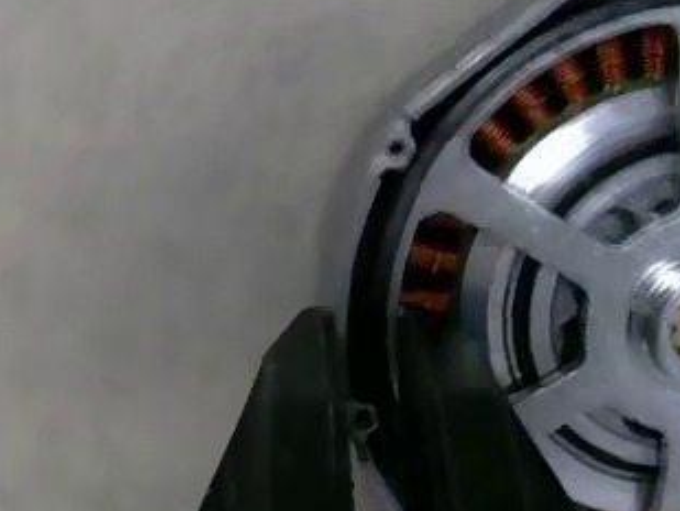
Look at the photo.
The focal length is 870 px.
Give the depth of the surface at (254, 91) relative to the camera.
1: 5.4 cm 2: 1.4 cm 3: 10.4 cm 4: 2.8 cm

3

What distance separates the surface at (133, 16) from the camera?
1: 6.1 cm 2: 9.9 cm 3: 16.0 cm 4: 3.8 cm

2

What's the front-to-back distance from the surface at (326, 496) to the surface at (311, 194), relative to the camera?
1: 6.8 cm 2: 3.7 cm 3: 12.5 cm

2

